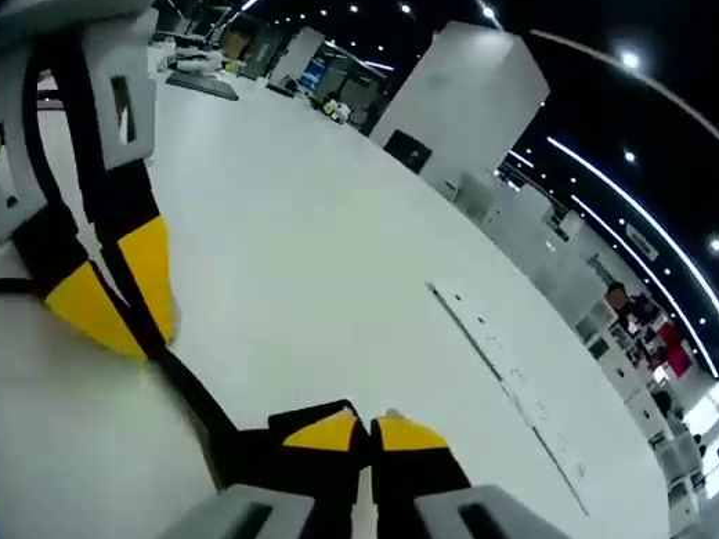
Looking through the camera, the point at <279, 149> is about 41 cm away.
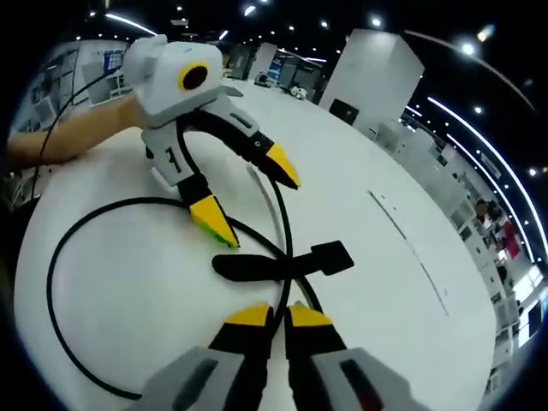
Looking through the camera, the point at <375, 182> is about 38 cm away.
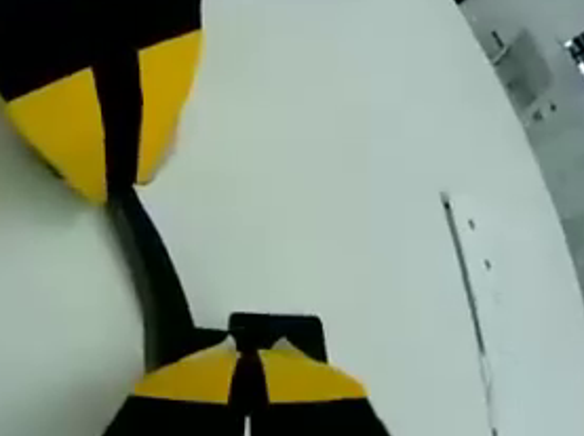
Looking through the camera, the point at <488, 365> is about 28 cm away.
